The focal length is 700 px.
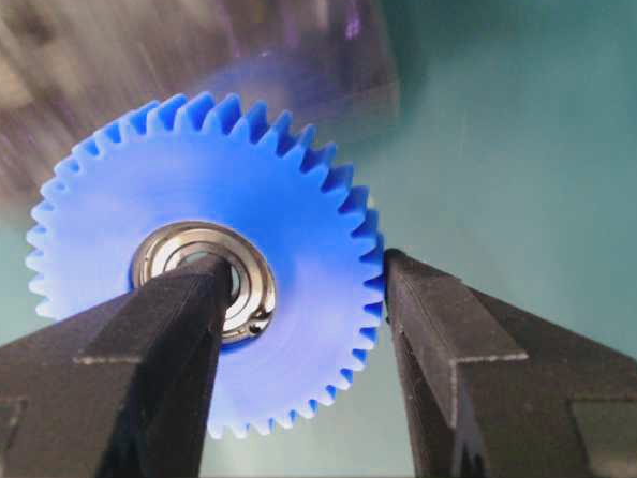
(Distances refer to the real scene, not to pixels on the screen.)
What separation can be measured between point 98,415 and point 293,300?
75 millimetres

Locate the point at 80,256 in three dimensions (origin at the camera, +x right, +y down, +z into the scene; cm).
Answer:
(-5.3, 0.4, 15.4)

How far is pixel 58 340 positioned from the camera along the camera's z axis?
0.097 m

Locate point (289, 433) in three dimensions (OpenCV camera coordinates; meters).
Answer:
(-0.012, 0.081, 0.287)

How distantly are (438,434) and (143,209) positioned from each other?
0.077 m

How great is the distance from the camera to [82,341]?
3.81 inches

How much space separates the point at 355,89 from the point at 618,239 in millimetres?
109

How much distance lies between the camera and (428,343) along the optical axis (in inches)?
4.44

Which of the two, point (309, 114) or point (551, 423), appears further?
point (309, 114)

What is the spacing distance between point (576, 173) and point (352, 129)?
80 millimetres

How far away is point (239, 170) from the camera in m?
0.141

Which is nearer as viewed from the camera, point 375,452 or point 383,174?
point 383,174

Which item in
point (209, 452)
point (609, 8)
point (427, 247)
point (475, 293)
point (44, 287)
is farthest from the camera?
point (209, 452)

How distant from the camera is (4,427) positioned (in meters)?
0.079

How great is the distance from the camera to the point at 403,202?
0.254 m

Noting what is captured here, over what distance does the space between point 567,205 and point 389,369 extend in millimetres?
91

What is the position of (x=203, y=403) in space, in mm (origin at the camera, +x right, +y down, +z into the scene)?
(-22, 32, 133)

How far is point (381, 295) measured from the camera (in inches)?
5.87

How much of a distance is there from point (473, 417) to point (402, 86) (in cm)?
17.2

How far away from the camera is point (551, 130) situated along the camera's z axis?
242 mm

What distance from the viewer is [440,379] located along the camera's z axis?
105mm

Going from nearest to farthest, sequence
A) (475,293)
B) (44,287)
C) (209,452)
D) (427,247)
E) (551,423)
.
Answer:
1. (551,423)
2. (475,293)
3. (44,287)
4. (427,247)
5. (209,452)

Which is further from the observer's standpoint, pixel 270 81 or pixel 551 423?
pixel 270 81
